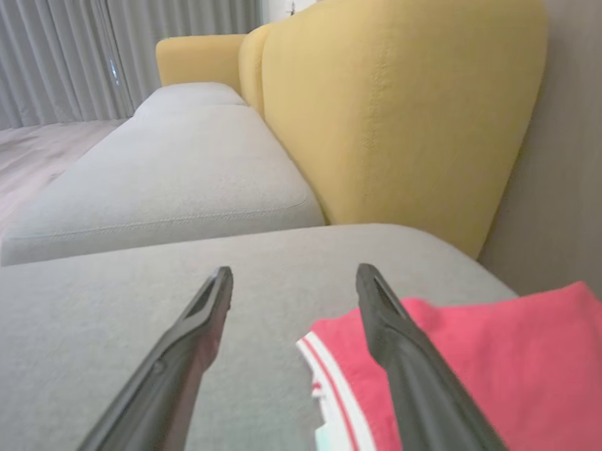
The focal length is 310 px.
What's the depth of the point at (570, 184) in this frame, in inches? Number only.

19.0

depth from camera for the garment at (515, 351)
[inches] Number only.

7.1

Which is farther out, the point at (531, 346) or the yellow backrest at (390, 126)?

yellow backrest at (390, 126)

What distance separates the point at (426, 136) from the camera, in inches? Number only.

19.0

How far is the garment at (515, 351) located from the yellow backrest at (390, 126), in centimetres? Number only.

36.8

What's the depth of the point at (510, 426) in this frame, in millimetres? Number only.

144

